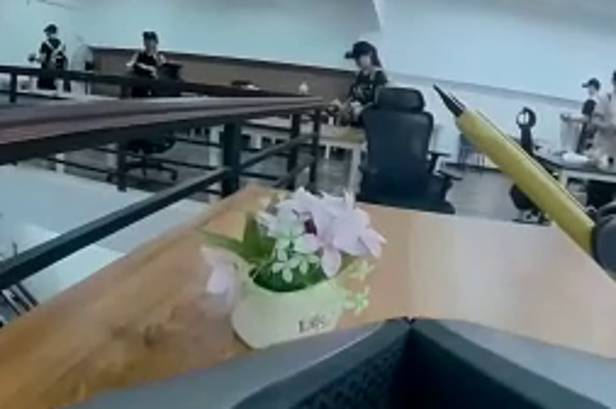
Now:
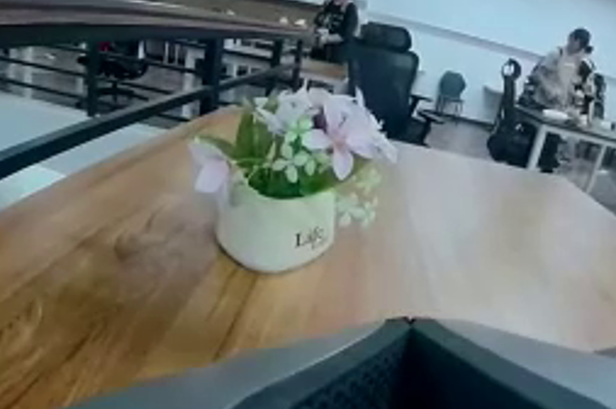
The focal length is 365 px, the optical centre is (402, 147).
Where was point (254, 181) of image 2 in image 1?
[258, 279]
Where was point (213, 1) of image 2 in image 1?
[235, 72]
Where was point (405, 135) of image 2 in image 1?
[425, 193]
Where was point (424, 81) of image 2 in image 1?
[443, 136]
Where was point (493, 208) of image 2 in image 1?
[498, 274]
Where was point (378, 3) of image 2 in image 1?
[393, 64]
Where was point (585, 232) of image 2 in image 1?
[592, 290]
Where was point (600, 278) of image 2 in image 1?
[601, 339]
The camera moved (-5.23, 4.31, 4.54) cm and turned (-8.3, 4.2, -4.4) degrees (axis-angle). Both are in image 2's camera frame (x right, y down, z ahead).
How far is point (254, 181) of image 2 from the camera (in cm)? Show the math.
Same point in image 1: (258, 279)
Lens distortion: too large to triangulate
Depth by eye: about 34.5 cm
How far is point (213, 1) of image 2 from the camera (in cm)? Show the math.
Same point in image 1: (235, 72)
Lens distortion: too large to triangulate
Depth by eye: about 491.9 cm
